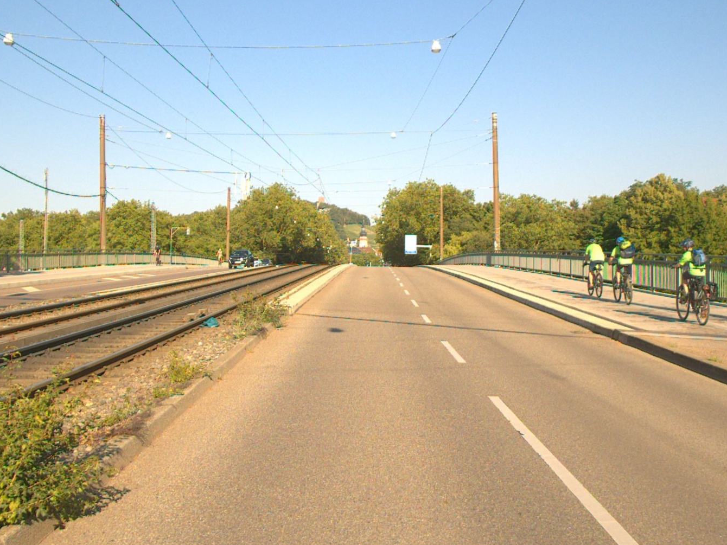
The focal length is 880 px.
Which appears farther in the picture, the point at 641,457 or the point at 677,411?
the point at 677,411

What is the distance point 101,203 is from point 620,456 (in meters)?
66.4

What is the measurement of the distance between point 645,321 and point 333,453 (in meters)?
12.0

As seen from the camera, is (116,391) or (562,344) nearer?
(116,391)

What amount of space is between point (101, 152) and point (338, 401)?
2516 inches

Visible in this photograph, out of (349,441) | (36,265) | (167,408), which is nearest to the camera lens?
(349,441)

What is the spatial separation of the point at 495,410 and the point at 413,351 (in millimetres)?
5227

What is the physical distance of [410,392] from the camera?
32.5 feet

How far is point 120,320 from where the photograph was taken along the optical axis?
18886mm

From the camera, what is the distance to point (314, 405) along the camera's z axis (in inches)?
355

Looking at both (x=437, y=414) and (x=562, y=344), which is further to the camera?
(x=562, y=344)

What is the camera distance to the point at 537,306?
2426 cm

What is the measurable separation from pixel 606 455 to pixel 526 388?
11.2 ft

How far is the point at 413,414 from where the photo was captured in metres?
8.65

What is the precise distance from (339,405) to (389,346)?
5620 mm

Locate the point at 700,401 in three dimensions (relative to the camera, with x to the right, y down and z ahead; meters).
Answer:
(3.66, 1.34, 9.47)

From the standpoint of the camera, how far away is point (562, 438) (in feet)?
24.6

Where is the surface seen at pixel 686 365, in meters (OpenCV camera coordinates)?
(4.69, 1.29, 12.63)

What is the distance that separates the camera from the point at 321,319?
19794mm

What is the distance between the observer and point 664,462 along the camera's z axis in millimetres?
6682

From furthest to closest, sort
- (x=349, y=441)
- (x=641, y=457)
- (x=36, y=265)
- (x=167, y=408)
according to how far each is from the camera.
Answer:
(x=36, y=265) > (x=167, y=408) > (x=349, y=441) > (x=641, y=457)

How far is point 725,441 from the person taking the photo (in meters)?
7.44

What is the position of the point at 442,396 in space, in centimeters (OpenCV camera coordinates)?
(88, 130, 965)
